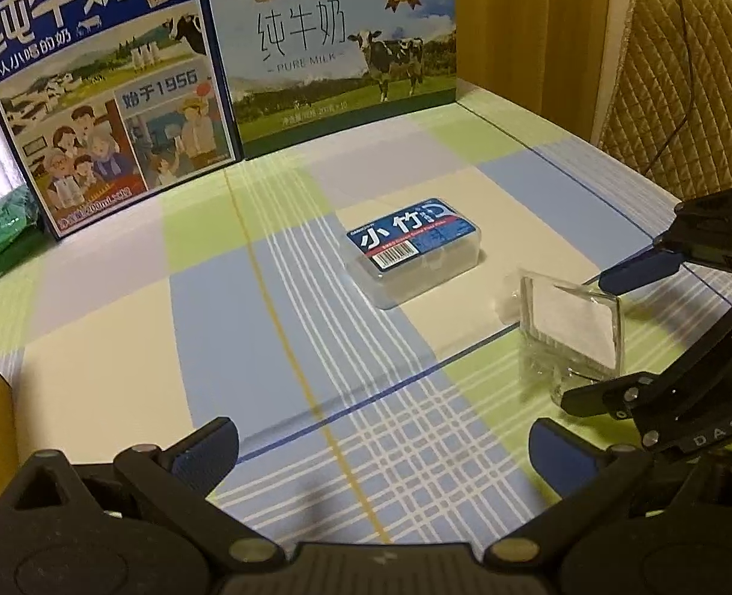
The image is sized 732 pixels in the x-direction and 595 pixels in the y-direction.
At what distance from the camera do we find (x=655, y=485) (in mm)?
74

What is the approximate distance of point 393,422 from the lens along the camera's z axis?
0.232m

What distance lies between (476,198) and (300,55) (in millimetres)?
233

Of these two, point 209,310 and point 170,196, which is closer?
point 209,310

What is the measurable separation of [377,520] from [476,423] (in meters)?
0.074

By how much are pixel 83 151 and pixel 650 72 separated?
0.897 meters

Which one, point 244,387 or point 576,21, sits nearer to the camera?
point 244,387

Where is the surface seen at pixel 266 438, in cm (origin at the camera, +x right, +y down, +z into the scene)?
(-5.5, 7.6, 23.1)

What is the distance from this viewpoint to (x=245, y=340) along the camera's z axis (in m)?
0.282

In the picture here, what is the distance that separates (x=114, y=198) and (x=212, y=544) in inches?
17.52

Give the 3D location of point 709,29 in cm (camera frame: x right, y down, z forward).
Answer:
(57.9, -47.0, 48.9)

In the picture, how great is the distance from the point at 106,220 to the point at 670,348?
0.514 meters

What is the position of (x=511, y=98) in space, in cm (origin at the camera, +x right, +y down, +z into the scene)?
(26.5, -37.2, 74.3)

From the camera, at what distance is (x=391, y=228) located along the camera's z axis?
0.296 metres

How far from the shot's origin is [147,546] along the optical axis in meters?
0.055

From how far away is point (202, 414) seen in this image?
0.801 feet

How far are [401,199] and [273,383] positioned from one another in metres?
0.198

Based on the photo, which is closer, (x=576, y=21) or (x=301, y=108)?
(x=301, y=108)

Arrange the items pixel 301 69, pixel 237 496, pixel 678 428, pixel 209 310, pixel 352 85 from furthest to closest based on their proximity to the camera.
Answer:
1. pixel 352 85
2. pixel 301 69
3. pixel 209 310
4. pixel 237 496
5. pixel 678 428

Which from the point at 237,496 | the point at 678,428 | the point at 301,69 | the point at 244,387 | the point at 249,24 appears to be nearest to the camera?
the point at 678,428

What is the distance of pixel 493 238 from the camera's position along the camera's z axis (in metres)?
0.331

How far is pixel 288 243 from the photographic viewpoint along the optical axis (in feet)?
1.141

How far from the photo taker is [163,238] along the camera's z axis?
14.69 inches
